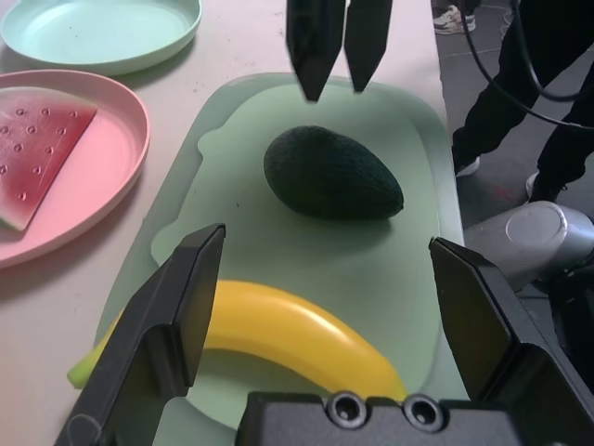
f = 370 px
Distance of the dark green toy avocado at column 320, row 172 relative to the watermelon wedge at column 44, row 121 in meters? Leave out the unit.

0.222

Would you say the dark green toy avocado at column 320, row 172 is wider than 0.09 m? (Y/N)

N

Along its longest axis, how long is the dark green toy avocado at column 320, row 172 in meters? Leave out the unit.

0.085

